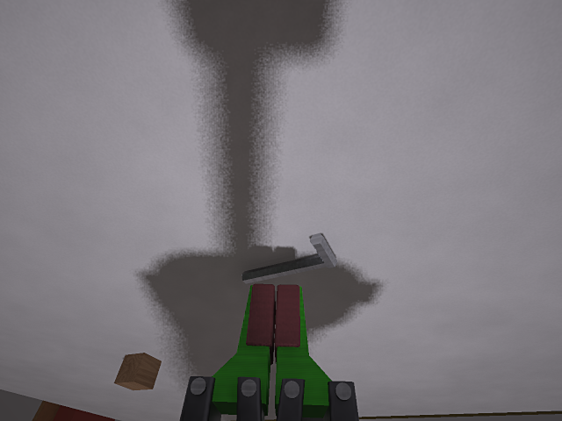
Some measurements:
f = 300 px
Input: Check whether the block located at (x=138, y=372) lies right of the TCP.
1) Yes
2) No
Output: 2) No
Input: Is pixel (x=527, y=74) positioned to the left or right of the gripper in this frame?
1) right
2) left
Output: 1) right
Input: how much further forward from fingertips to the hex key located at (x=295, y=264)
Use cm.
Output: 1.9 centimeters
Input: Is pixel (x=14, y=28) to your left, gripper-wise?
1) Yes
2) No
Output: 1) Yes
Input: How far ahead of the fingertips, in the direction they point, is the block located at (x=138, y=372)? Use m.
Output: 0.011 meters
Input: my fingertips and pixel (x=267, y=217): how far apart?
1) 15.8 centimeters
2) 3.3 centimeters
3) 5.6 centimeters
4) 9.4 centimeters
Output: 2) 3.3 centimeters
